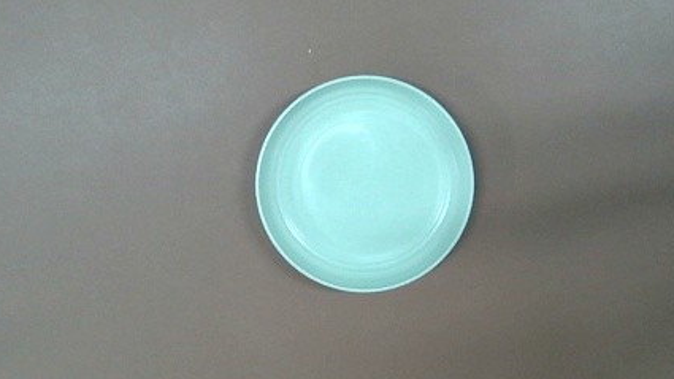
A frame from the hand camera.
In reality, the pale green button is 0.188 m wide.
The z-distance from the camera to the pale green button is 0.544 m.
